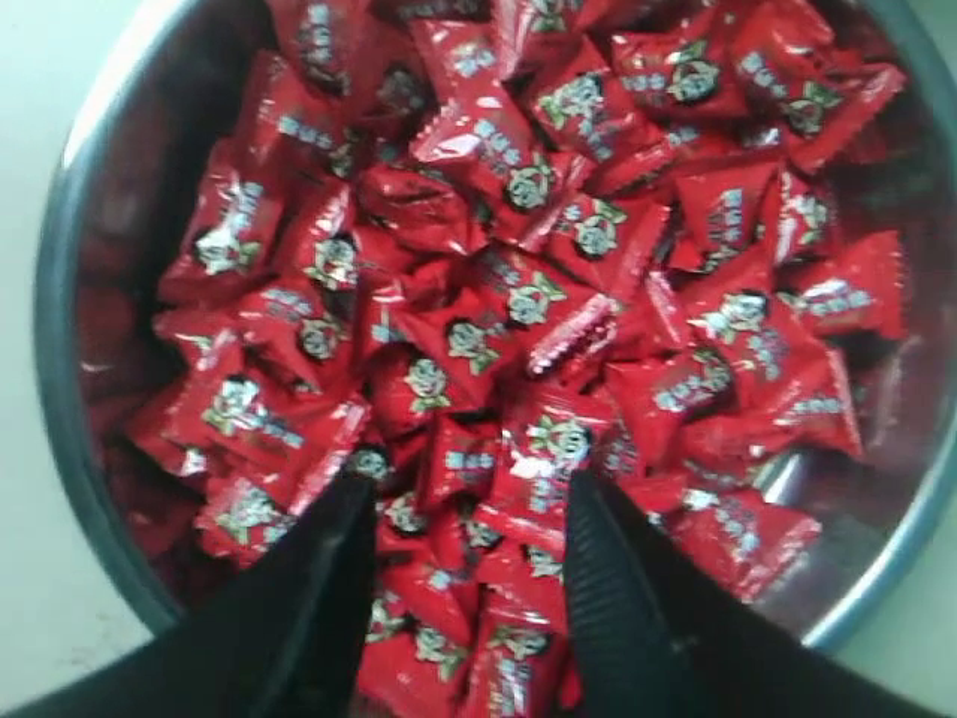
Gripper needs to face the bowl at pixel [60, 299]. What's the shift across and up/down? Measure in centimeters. 9.5 cm to the left, 1.8 cm up
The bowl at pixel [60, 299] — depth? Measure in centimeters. 17.2 cm
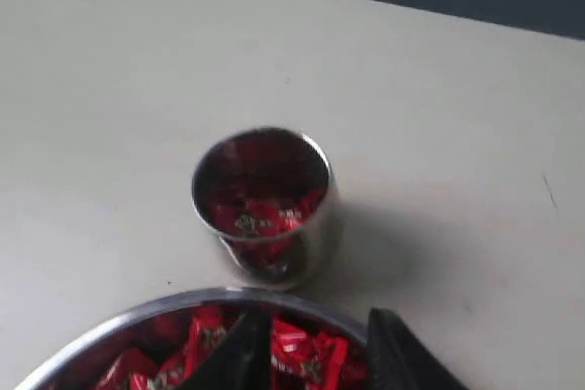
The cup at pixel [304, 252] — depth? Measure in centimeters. 24.0 cm
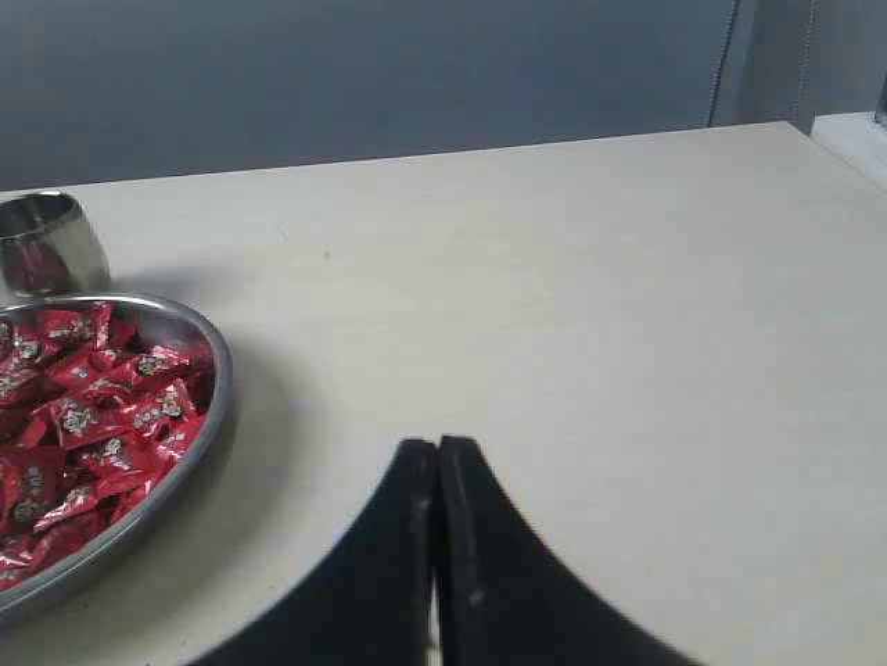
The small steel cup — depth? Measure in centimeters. 43.1 cm
